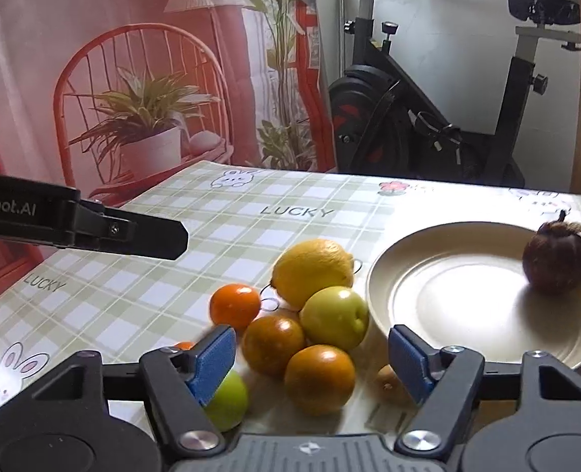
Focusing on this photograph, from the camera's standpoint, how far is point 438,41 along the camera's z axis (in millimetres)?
1205

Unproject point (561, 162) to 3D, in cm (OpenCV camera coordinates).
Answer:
(91.6, -25.3, 103.5)

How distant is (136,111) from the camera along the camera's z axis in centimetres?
71.9

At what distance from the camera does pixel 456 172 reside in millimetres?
1046

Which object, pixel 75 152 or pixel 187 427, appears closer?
pixel 187 427

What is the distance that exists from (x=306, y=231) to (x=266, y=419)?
235mm

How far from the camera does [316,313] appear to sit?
0.820ft

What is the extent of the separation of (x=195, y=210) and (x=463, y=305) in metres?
0.38

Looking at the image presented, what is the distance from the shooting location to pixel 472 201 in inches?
16.83

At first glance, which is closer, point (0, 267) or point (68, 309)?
point (68, 309)

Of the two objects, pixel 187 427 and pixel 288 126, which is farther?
pixel 288 126

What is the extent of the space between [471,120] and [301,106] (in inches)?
24.73

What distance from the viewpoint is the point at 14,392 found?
254 millimetres

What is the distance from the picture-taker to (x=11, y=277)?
1.954ft

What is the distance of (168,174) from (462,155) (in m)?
0.79

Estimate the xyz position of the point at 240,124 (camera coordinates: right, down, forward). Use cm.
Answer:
(-12.6, -28.1, 92.9)

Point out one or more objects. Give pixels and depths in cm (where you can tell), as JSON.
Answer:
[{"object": "small orange", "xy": [235, 305], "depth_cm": 28.6}, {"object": "small brown fruit", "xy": [389, 383]}]

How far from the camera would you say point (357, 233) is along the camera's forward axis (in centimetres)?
40.0
